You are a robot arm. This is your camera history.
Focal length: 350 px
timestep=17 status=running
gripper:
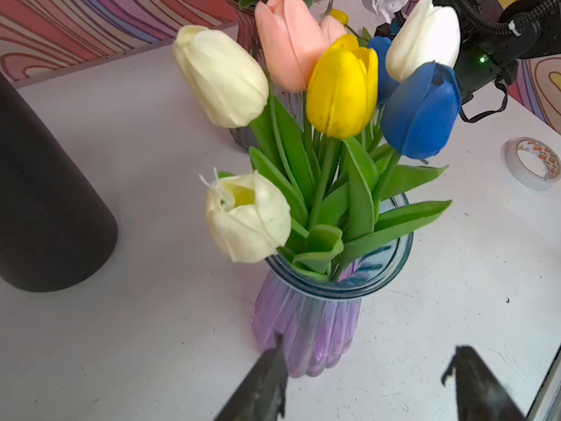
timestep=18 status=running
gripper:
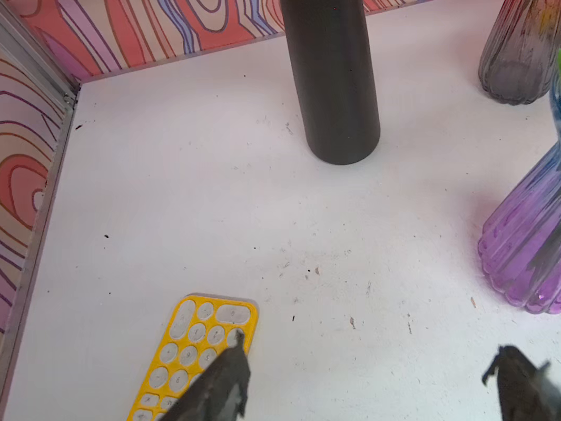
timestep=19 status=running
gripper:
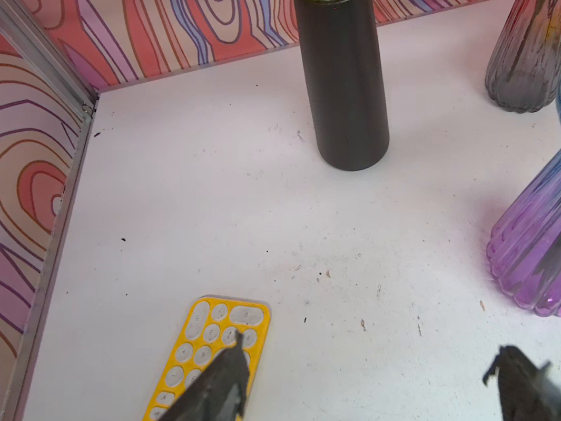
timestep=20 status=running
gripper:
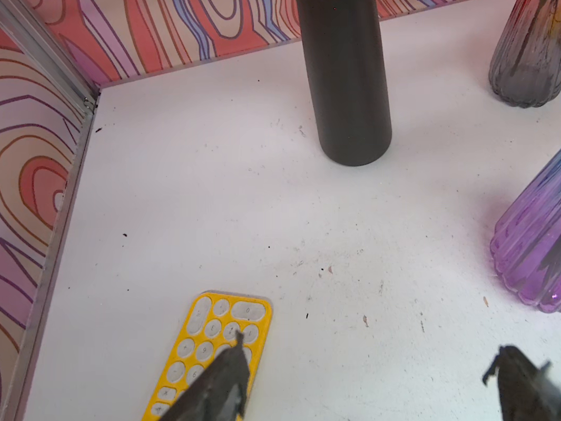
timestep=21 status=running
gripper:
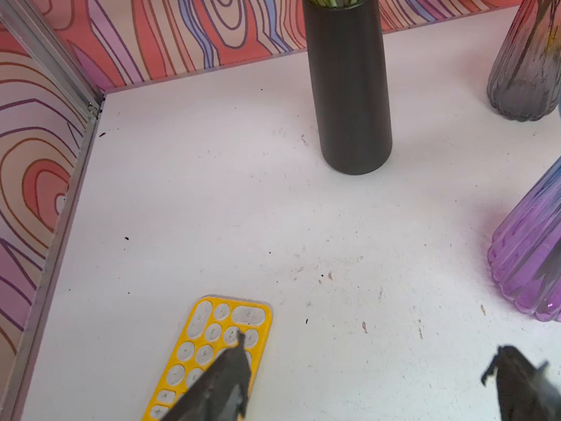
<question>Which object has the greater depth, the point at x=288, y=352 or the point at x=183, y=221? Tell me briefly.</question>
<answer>The point at x=183, y=221 is more distant.</answer>
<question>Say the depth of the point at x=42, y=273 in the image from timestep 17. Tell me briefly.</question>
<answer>I'd say 389 mm.</answer>
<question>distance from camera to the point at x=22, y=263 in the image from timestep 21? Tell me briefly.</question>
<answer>Looks like 527 mm.</answer>
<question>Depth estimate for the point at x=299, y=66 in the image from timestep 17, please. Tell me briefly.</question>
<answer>Its depth is about 167 mm.</answer>
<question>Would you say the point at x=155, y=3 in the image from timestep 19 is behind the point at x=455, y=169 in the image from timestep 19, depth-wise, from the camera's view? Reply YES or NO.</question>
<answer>YES</answer>
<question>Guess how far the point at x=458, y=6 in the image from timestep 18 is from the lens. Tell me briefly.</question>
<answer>Roughly 542 mm.</answer>
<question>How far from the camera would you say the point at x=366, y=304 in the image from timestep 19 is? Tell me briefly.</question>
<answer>365 mm or so.</answer>
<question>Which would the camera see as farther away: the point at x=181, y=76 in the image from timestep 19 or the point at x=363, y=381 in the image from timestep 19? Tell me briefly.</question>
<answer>The point at x=181, y=76 in the image from timestep 19 is the more distant one.</answer>
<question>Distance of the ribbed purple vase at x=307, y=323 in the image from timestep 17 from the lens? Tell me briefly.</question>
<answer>288 mm from the camera.</answer>
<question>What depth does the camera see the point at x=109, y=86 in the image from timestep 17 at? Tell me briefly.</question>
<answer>I'd estimate 568 mm.</answer>
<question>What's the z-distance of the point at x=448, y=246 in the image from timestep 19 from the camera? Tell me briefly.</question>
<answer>It's 367 mm away.</answer>
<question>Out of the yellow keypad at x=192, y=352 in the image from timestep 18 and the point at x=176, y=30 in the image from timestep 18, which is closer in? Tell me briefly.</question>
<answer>I'd say the yellow keypad at x=192, y=352 in the image from timestep 18.</answer>
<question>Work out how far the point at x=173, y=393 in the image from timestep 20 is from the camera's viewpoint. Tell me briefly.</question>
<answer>The depth is 375 mm.</answer>
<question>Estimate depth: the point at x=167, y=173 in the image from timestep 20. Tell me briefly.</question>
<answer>The camera is 526 mm from the point at x=167, y=173 in the image from timestep 20.</answer>
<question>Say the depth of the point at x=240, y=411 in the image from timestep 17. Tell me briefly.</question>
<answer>I'd estimate 80 mm.</answer>
